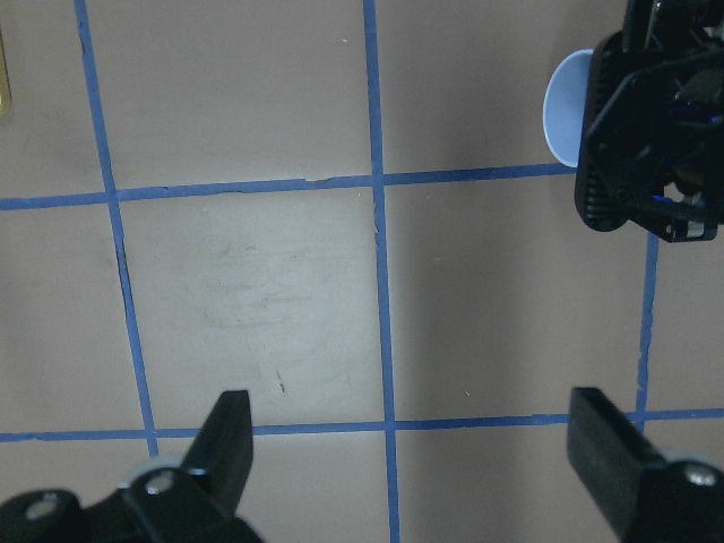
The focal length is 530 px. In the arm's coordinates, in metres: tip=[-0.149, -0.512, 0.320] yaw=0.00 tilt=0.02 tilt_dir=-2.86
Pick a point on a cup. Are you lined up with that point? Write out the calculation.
Cup: pixel (563, 102)
Going straight down, the gripper lands at: (399, 237)
Error right in the picture ≈ 0.122 m
Error up in the picture ≈ 0.108 m
Picture right, in the arm's axes = (cos(yaw), sin(yaw)) = (cos(0.00), sin(0.00)) = (1.000, 0.000)
Picture up, in the arm's axes = (-sin(yaw), cos(yaw)) = (0.000, 1.000)
Move = error right × picture right + error up × picture up = 0.122 × (1.000, 0.000) + 0.108 × (0.000, 1.000) = (0.122, 0.108) m
New position = tip + move = (-0.149, -0.512) + (0.122, 0.108) = (-0.027, -0.404) m
Distance to move = √(0.122² + 0.108²) = 0.163 m
Lined up (within 0.02 m)? 0.163 ≥ 0.02, so no
